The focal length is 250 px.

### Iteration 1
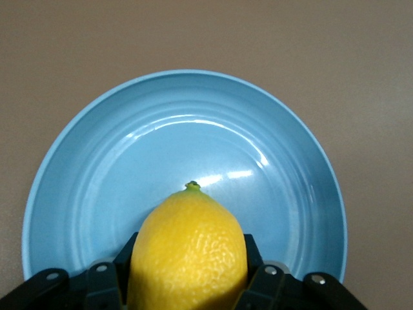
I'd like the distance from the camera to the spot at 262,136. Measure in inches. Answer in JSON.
{"result_in": 7.4}


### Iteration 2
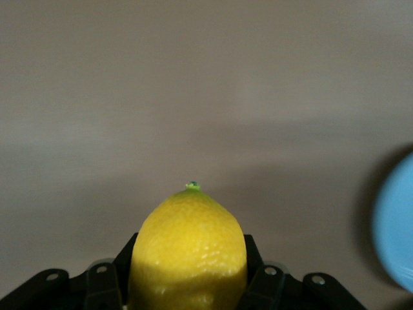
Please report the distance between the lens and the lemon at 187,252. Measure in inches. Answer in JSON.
{"result_in": 4.2}

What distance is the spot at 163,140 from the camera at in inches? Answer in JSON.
{"result_in": 11.0}


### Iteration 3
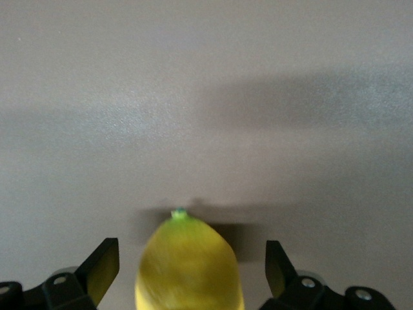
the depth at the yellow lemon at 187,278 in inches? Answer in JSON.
{"result_in": 5.0}


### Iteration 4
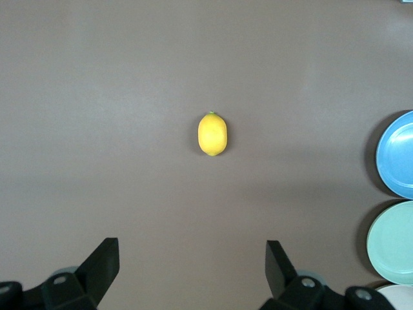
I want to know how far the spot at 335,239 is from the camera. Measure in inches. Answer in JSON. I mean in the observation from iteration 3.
{"result_in": 6.5}

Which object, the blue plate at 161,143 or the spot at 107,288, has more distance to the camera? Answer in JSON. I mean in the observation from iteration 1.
{"result": "blue plate at 161,143"}

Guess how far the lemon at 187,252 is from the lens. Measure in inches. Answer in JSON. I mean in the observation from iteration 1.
{"result_in": 4.2}

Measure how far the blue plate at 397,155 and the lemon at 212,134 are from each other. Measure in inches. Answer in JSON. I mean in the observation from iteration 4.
{"result_in": 16.1}

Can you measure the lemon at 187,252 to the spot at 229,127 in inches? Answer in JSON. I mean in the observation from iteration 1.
{"result_in": 4.1}

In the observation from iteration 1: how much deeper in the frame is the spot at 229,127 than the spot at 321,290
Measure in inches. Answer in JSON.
{"result_in": 3.4}

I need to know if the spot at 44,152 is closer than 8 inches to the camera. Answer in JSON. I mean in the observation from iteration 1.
{"result": true}

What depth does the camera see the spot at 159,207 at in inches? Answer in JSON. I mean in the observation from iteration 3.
{"result_in": 6.9}

